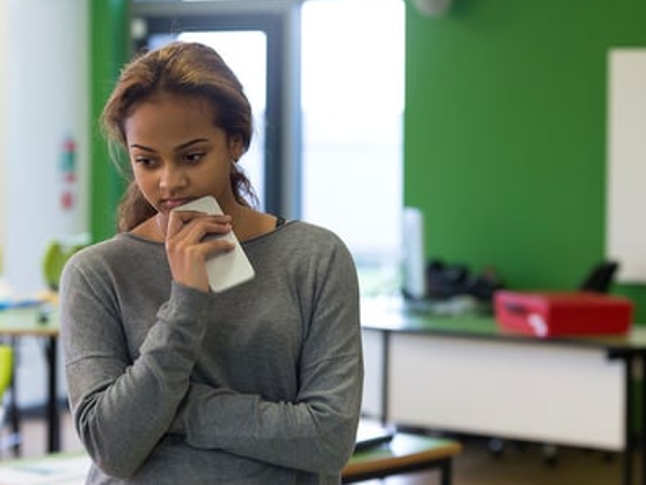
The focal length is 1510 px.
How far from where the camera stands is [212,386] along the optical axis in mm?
1838

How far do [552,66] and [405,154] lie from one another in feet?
3.08

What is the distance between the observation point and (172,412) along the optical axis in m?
1.77

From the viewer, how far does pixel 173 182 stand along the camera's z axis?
1779 millimetres

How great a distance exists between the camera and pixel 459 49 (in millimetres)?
8211

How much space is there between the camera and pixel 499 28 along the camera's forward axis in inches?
321

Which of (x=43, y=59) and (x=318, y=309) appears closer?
(x=318, y=309)

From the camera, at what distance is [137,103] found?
1.81m

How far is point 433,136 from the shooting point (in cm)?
830

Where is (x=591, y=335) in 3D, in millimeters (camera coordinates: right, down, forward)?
(1134, 393, 6443)

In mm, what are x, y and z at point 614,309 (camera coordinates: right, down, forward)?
(1238, 284, 6482)

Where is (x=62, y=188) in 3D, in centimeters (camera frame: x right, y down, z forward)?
(-152, -31, 881)

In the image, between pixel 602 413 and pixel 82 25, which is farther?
pixel 82 25

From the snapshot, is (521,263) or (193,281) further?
(521,263)

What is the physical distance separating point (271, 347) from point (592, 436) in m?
4.78

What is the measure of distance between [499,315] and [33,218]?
10.1 feet

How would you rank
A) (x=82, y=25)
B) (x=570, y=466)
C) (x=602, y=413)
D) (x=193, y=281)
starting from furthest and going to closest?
(x=82, y=25) > (x=570, y=466) > (x=602, y=413) > (x=193, y=281)

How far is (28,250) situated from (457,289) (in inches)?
99.2

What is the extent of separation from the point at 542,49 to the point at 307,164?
5.34 ft

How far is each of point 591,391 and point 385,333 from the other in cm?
98

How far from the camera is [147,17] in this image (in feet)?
29.9

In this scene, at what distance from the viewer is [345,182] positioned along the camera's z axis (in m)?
8.83

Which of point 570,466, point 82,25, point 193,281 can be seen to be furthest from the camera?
point 82,25
